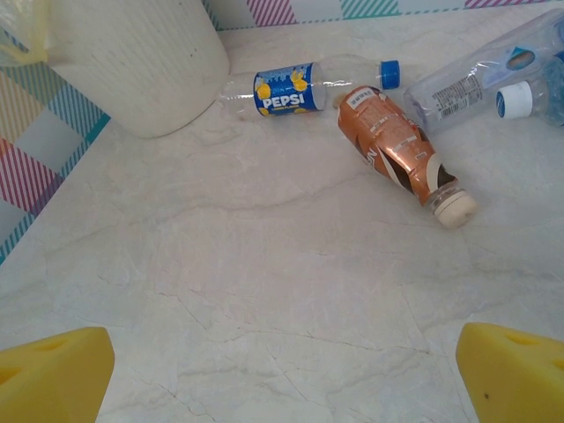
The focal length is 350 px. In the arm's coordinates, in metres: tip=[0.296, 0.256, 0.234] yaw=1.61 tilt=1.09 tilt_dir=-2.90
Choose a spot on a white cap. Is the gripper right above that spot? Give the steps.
White cap: pixel (514, 99)
Going straight down, the gripper lands at: (384, 408)
Offset right in the image ~ 0.158 m
Offset up in the image ~ 0.230 m
Image right, in the arm's axes = (cos(yaw), sin(yaw)) = (cos(1.61), sin(1.61)) = (-0.039, 0.999)
Image up, in the arm's axes = (-sin(yaw), cos(yaw)) = (-0.999, -0.039)
Move = offset right * image right + offset up * image up = 0.158 * (-0.039, 0.999) + 0.230 * (-0.999, -0.039) = (-0.236, 0.149) m
New position = tip + move = (0.296, 0.256) + (-0.236, 0.149) = (0.060, 0.405) m
Length of the move = sqrt((-0.236)**2 + 0.149**2) = 0.279 m
Lined up (within 0.02 m)? 0.279 >= 0.02, so no
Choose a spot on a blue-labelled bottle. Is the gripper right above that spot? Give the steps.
Blue-labelled bottle: pixel (308, 87)
Going straight down, the gripper lands at: (384, 408)
Offset right in the image ~ -0.024 m
Offset up in the image ~ 0.324 m
Image right, in the arm's axes = (cos(yaw), sin(yaw)) = (cos(1.61), sin(1.61)) = (-0.039, 0.999)
Image up, in the arm's axes = (-sin(yaw), cos(yaw)) = (-0.999, -0.039)
Move = offset right * image right + offset up * image up = -0.024 * (-0.039, 0.999) + 0.324 * (-0.999, -0.039) = (-0.323, -0.037) m
New position = tip + move = (0.296, 0.256) + (-0.323, -0.037) = (-0.027, 0.219) m
Length of the move = sqrt((-0.323)**2 + (-0.037)**2) = 0.325 m
Lined up (within 0.02 m)? 0.325 >= 0.02, so no
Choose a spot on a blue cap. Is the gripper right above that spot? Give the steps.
Blue cap: pixel (389, 68)
Going straight down, the gripper lands at: (384, 408)
Offset right in the image ~ 0.067 m
Offset up in the image ~ 0.322 m
Image right, in the arm's axes = (cos(yaw), sin(yaw)) = (cos(1.61), sin(1.61)) = (-0.039, 0.999)
Image up, in the arm's axes = (-sin(yaw), cos(yaw)) = (-0.999, -0.039)
Move = offset right * image right + offset up * image up = 0.067 * (-0.039, 0.999) + 0.322 * (-0.999, -0.039) = (-0.324, 0.054) m
New position = tip + move = (0.296, 0.256) + (-0.324, 0.054) = (-0.028, 0.310) m
Length of the move = sqrt((-0.324)**2 + 0.054**2) = 0.328 m
Lined up (within 0.02 m)? 0.328 >= 0.02, so no
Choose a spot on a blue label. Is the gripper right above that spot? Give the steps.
Blue label: pixel (283, 90)
Going straight down, the gripper lands at: (384, 408)
Offset right in the image ~ -0.056 m
Offset up in the image ~ 0.333 m
Image right, in the arm's axes = (cos(yaw), sin(yaw)) = (cos(1.61), sin(1.61)) = (-0.039, 0.999)
Image up, in the arm's axes = (-sin(yaw), cos(yaw)) = (-0.999, -0.039)
Move = offset right * image right + offset up * image up = -0.056 * (-0.039, 0.999) + 0.333 * (-0.999, -0.039) = (-0.330, -0.069) m
New position = tip + move = (0.296, 0.256) + (-0.330, -0.069) = (-0.034, 0.187) m
Length of the move = sqrt((-0.330)**2 + (-0.069)**2) = 0.337 m
Lined up (within 0.02 m)? 0.337 >= 0.02, so no
